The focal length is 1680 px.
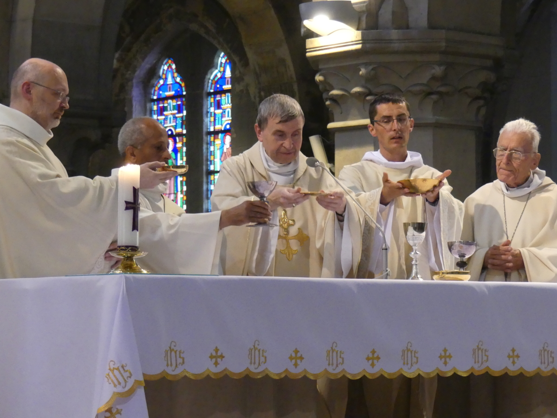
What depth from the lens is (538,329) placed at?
6.34m

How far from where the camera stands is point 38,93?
26.5 ft

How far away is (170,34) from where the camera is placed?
2309 cm

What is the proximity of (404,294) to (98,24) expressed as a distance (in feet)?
36.6

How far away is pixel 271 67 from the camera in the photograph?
59.7 feet

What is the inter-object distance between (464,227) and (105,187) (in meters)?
2.79

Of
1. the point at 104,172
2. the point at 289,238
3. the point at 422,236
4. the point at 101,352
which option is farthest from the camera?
the point at 104,172

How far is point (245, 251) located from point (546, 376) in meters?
2.14

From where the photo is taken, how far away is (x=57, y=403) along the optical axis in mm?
5551

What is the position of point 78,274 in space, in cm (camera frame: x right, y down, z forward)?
(-87, 29, 734)

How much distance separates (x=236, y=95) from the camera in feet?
65.9

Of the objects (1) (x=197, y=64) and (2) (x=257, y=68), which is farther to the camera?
(1) (x=197, y=64)

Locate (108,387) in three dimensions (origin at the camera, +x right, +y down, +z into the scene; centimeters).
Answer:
(-52, 55, 519)

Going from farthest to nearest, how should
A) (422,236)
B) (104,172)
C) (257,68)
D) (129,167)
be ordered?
(104,172) → (257,68) → (422,236) → (129,167)

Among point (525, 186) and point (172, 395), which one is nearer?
point (172, 395)

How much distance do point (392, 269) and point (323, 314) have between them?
3.08 meters

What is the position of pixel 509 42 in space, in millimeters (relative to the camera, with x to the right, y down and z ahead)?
(2019, -1451, 14682)

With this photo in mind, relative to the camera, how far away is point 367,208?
8.50 meters

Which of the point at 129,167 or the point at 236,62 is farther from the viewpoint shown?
the point at 236,62

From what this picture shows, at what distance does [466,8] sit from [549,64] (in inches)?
146

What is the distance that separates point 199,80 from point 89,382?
17965 mm

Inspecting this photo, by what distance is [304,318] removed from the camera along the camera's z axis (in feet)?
19.3

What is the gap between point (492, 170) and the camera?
15.6 meters
